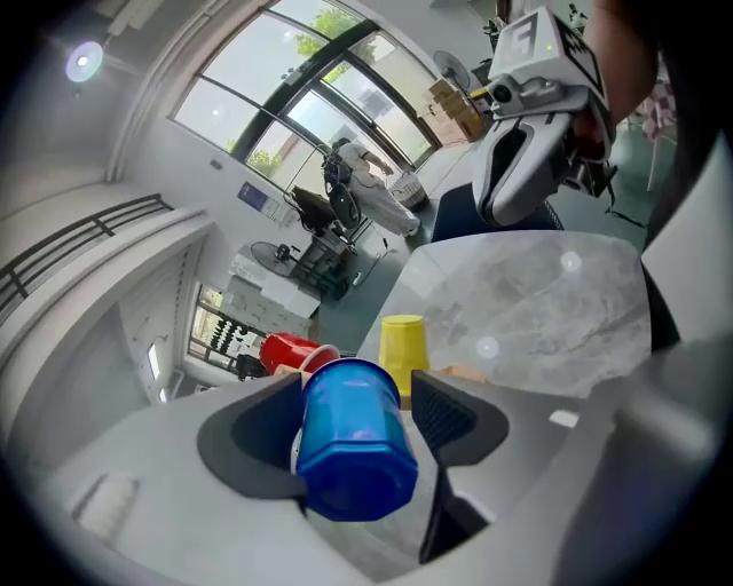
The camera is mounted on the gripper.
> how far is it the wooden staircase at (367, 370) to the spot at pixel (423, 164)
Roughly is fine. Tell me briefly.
I don't see a wooden staircase.
